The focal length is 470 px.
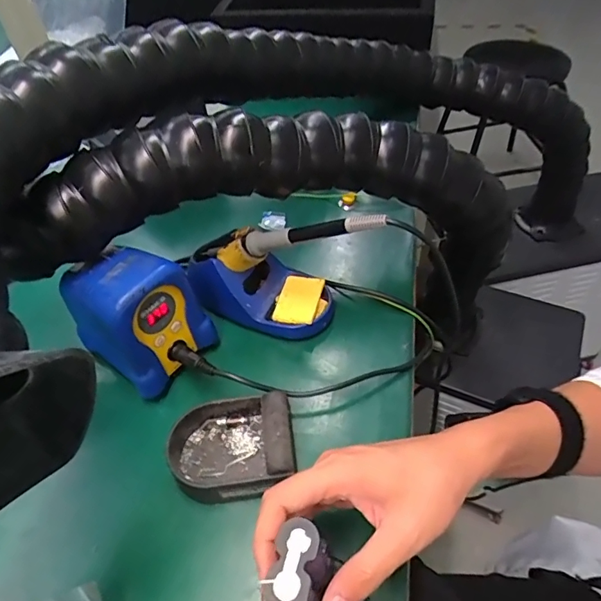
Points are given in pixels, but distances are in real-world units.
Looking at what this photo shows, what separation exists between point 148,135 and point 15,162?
0.337ft

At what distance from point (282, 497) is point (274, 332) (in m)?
0.22

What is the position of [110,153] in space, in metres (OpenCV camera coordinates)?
(-0.157, -0.121, 0.388)

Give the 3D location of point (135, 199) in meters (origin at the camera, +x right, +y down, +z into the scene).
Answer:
(-0.139, -0.085, 0.397)

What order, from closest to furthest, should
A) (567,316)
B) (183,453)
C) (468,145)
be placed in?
(183,453) < (567,316) < (468,145)

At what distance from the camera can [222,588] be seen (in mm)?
335

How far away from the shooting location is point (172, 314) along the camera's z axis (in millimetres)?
420

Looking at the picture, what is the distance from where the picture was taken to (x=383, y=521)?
0.28 meters

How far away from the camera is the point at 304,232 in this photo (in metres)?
0.41

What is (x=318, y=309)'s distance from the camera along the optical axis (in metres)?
0.48

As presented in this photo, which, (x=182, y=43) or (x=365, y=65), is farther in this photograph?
(x=365, y=65)

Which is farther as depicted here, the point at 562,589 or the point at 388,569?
the point at 562,589

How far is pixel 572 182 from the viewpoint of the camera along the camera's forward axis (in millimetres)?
955

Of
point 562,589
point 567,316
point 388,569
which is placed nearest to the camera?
point 388,569

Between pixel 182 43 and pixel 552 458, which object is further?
pixel 182 43

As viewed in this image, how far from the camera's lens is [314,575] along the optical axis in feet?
1.01

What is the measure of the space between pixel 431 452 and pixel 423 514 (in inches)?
1.51

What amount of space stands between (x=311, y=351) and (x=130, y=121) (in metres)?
0.28

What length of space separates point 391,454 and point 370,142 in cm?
29.7

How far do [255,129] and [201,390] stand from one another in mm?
245

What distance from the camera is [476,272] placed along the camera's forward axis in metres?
0.64

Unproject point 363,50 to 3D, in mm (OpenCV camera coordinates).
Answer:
(93, -372, 703)

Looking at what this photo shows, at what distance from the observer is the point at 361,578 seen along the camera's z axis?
0.884 feet
